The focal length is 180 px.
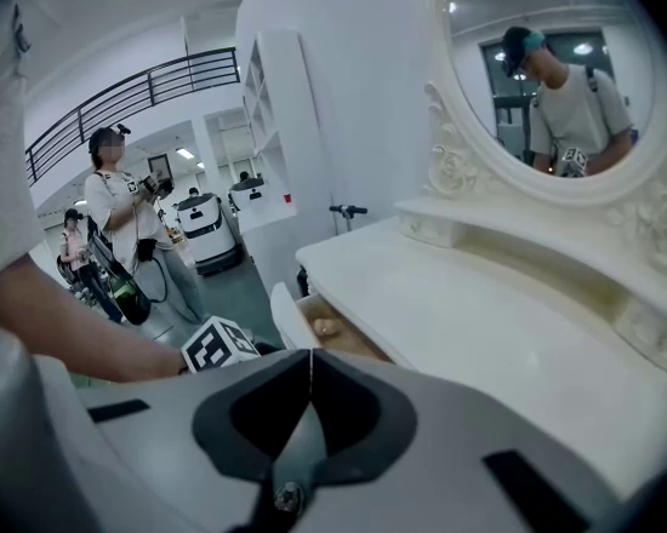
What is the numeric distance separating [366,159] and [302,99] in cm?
56.8

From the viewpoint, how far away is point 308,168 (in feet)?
3.215

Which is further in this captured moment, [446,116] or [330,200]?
[330,200]

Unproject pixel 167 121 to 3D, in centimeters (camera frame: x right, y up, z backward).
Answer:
(-250.0, 223.5, -167.8)

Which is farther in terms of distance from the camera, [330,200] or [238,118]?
[238,118]

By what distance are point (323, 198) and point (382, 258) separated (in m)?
0.787

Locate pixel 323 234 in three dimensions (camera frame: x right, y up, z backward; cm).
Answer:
(-6.7, 21.2, -120.3)

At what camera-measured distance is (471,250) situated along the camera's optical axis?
0.404m

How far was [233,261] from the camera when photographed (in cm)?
232.2

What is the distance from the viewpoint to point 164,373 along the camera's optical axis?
0.153 m

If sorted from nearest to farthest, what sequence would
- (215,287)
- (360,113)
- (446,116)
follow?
(446,116)
(360,113)
(215,287)

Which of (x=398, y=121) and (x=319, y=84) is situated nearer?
(x=398, y=121)

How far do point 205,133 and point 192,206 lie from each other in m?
1.372

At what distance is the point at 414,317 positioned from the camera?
0.889 feet

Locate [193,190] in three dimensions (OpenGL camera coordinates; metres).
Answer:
(-1.983, 1.077, -2.061)

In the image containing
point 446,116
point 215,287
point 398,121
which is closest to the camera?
point 446,116

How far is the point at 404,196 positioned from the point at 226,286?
2140mm

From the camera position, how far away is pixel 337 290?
1.185 ft

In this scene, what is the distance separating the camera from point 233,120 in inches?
101.07

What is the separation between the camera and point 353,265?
43.2 centimetres

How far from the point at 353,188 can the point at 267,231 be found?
0.551 metres

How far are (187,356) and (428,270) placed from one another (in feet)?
1.419

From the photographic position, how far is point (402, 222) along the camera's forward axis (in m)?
0.513
